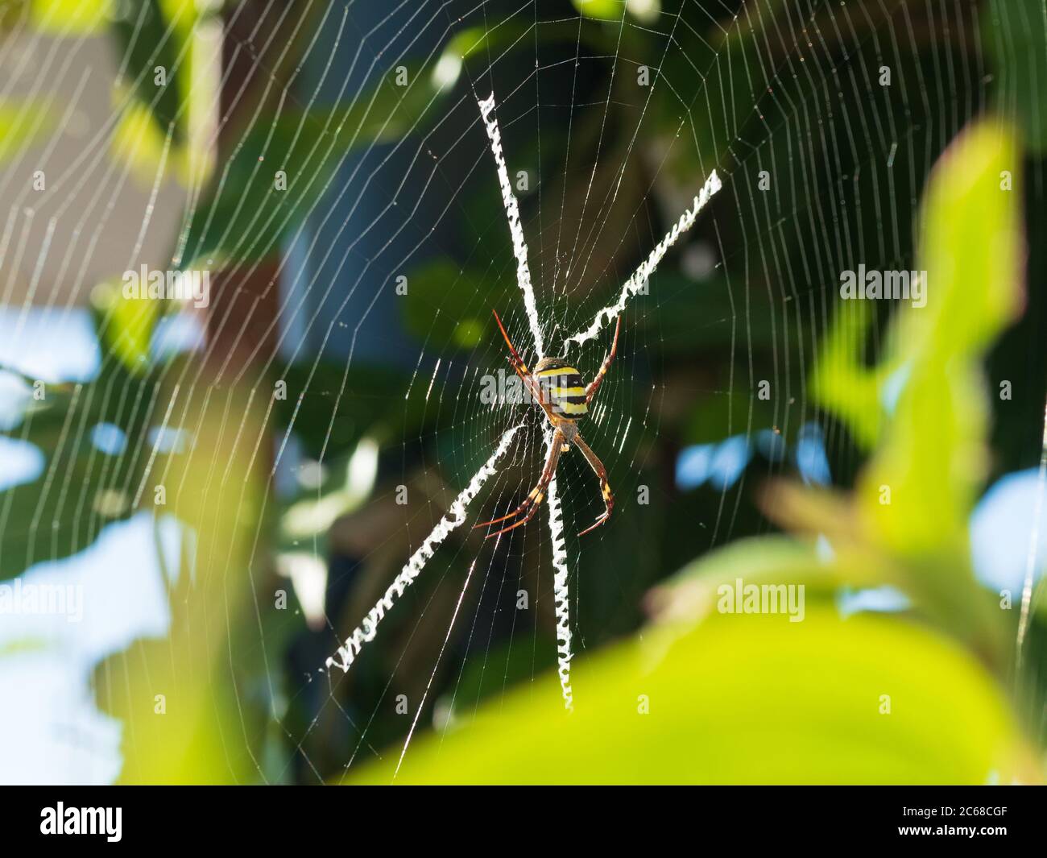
Operator: What depth does the camera see the spider at? In inches, please. Return JSON.
Robot: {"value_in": 8.0}
